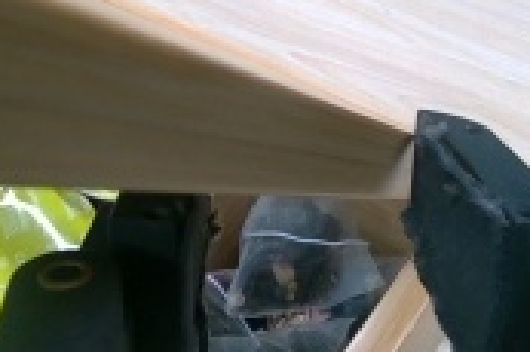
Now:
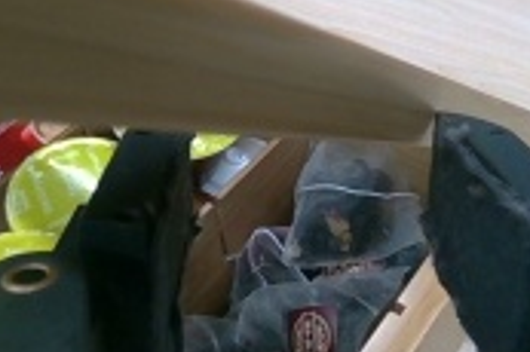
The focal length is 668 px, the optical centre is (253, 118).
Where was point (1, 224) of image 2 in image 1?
out of view
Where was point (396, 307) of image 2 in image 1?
out of view
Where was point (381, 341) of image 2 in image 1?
out of view
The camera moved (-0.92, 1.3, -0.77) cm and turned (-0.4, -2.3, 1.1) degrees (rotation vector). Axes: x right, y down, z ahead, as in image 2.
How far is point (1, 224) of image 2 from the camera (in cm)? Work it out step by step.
In image 1: out of view, so can't triangulate
Depth by eye: about 24.2 cm
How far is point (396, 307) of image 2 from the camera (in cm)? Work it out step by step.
In image 1: out of view, so can't triangulate
Depth by eye: about 19.0 cm
